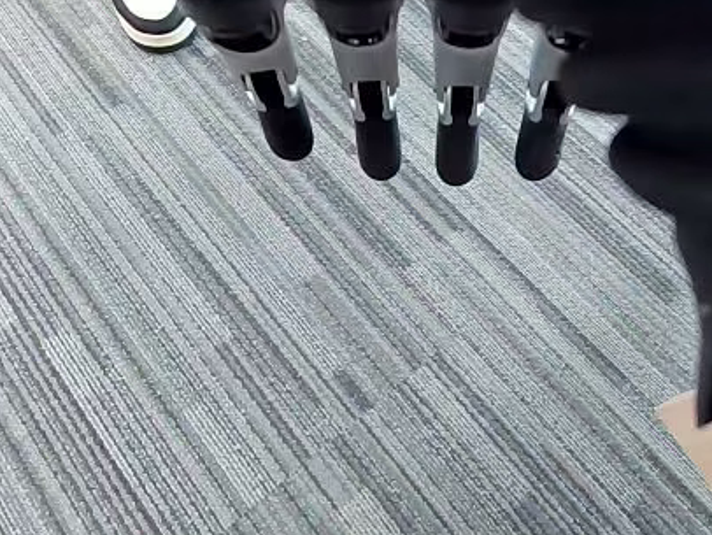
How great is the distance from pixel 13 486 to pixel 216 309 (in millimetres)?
213

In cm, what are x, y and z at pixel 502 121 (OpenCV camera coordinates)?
(18.4, -18.3, 64.6)

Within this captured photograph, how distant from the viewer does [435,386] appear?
51.1cm

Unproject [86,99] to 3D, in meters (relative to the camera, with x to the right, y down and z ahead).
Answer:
(-0.306, -0.195, 0.673)

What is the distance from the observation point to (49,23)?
0.73 meters

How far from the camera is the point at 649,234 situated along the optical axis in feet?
1.87

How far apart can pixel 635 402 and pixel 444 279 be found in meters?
0.23

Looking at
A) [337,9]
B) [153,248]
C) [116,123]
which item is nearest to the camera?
[337,9]

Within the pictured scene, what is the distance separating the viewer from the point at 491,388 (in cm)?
50.7

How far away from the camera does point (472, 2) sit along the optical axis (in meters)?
0.07

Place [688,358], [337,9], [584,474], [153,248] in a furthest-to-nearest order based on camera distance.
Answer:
[153,248]
[688,358]
[584,474]
[337,9]

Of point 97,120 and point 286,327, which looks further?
point 97,120

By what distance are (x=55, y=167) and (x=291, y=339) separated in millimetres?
328

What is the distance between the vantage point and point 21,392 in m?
0.53

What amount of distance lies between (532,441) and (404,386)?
0.433 feet

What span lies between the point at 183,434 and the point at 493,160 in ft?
1.44

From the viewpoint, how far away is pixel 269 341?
0.54m

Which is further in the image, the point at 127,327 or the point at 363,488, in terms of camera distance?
the point at 127,327

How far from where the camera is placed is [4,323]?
0.56 meters

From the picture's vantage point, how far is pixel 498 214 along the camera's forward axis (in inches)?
23.18

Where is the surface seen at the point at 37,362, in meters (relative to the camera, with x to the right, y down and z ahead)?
(-0.286, 0.087, 0.541)

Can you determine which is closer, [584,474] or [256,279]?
[584,474]

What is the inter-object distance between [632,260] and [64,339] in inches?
22.93
